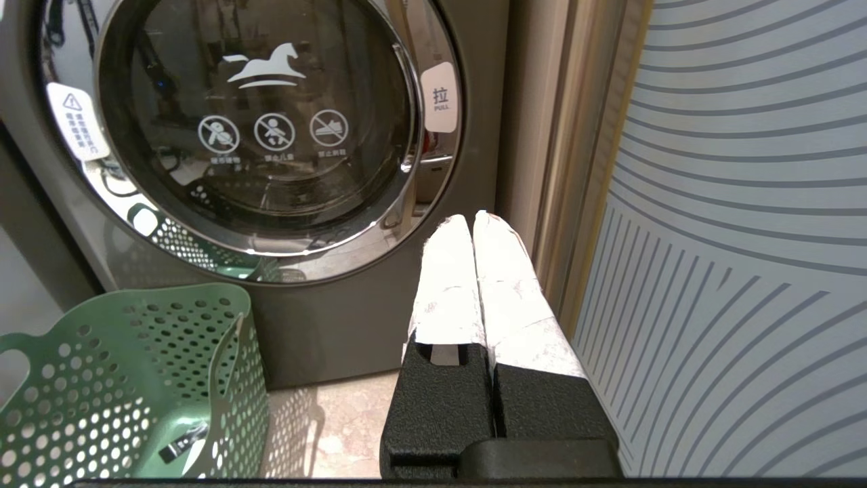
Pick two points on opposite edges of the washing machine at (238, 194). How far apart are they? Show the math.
Actual size ≈ 66.3 cm
Opposite edges: (47, 194), (494, 194)
Size in the image = 494 - 47 = 447 px
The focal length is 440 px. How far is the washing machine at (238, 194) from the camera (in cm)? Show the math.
Distance from the camera = focal length * actual size / size in the image = 440 * 66.3 / 447 = 65.3 cm
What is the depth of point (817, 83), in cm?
18.7
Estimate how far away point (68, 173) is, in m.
0.593
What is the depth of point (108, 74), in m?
0.530
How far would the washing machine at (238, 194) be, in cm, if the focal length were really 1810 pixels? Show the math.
Distance from the camera = focal length * actual size / size in the image = 1810 * 66.3 / 447 = 268.5 cm
